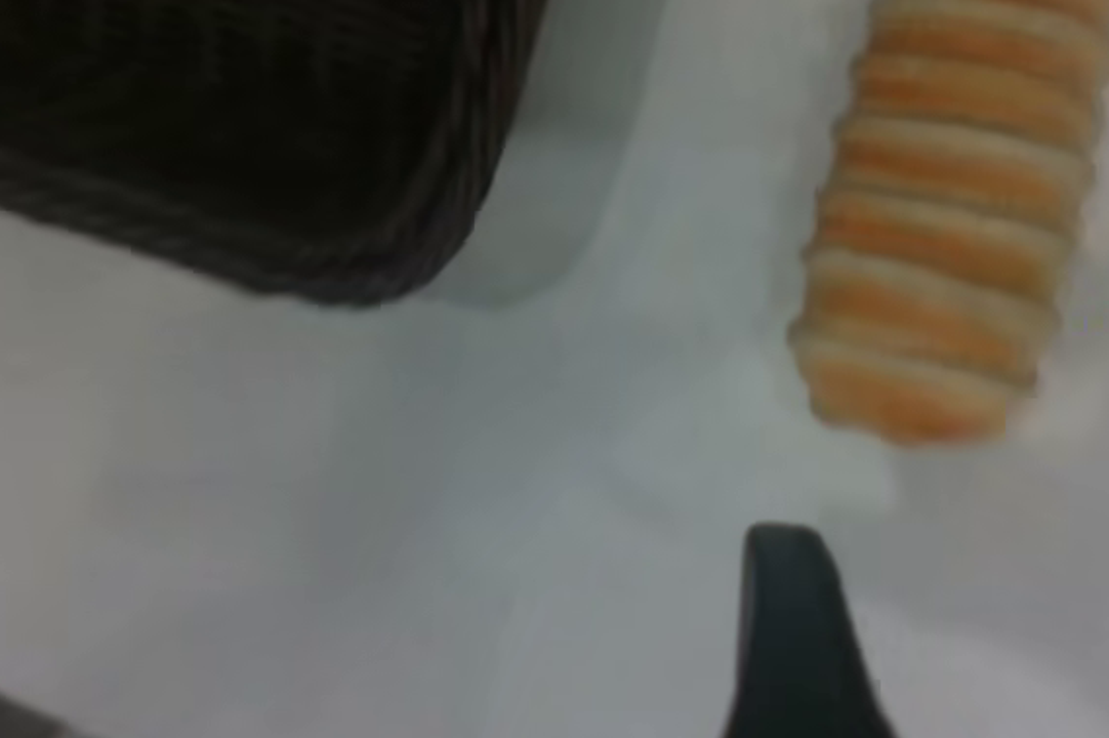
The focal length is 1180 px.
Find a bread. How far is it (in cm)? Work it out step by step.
Location: (926, 22)
Opposite edges: (989, 63), (1003, 2)
Size in the image = sqrt((1003 - 989)^2 + (63 - 2)^2) = 63 px
True size ≈ 1.5 cm
Distance = focal length * true size / size in the image = 1180 * 1.5 / 63 = 28.1 cm
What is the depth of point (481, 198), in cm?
28.0
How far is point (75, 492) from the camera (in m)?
0.398
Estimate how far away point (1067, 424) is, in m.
0.315
